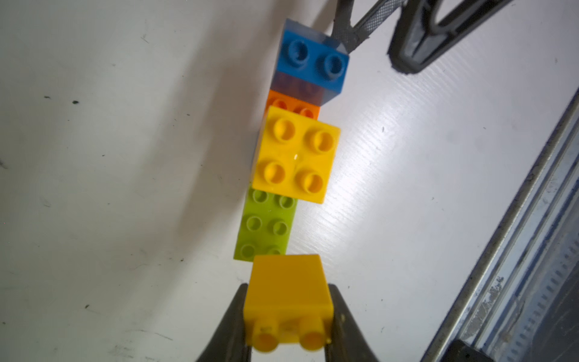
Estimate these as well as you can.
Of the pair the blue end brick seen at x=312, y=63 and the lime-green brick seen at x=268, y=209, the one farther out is the lime-green brick.
